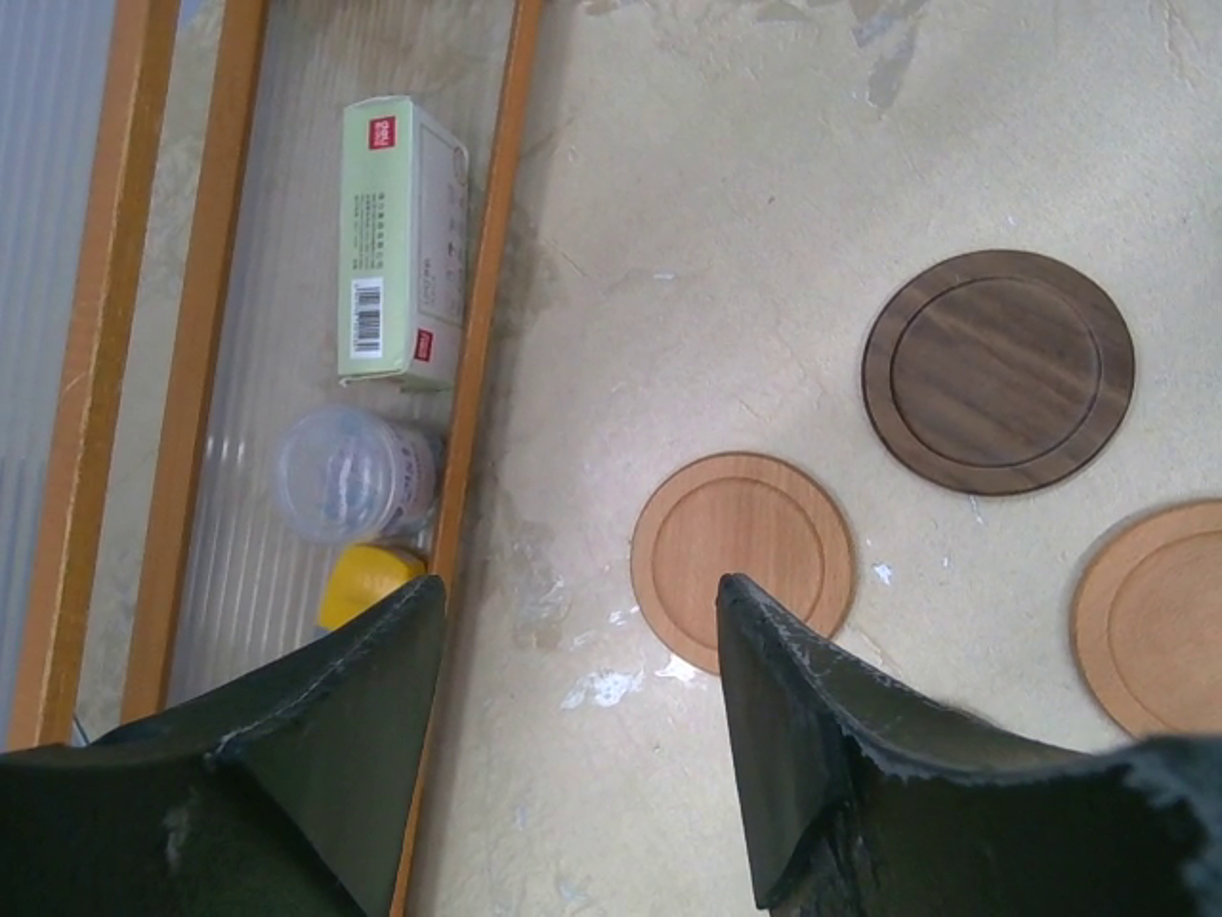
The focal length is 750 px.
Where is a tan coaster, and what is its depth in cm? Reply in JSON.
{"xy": [739, 511], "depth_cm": 29.8}
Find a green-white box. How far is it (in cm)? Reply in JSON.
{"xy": [405, 167], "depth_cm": 29.6}
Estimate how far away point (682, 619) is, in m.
0.304
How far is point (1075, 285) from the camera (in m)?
0.260
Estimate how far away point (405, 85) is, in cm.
36.9
